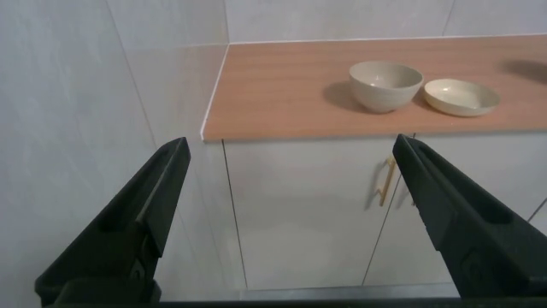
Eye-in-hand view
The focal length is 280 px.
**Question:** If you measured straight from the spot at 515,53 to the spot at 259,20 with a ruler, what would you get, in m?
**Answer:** Roughly 0.811 meters

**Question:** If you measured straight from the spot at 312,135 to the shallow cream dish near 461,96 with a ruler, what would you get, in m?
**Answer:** Roughly 0.363 meters

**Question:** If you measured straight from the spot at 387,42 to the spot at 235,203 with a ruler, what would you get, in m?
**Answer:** Roughly 0.746 meters

